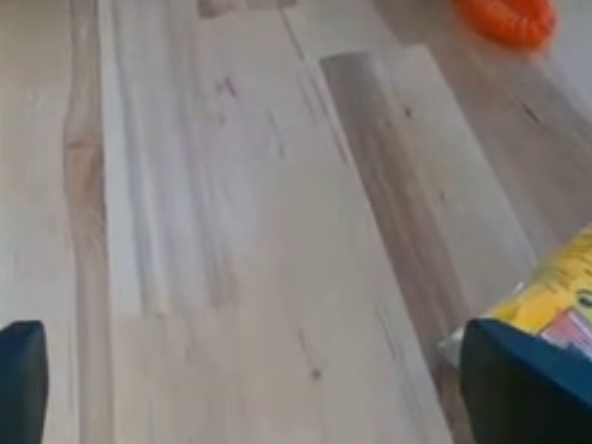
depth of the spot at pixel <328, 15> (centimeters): 34
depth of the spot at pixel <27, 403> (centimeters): 9
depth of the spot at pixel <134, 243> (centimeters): 26
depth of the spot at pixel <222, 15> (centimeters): 34
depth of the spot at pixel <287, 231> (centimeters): 26
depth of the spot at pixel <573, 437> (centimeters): 8
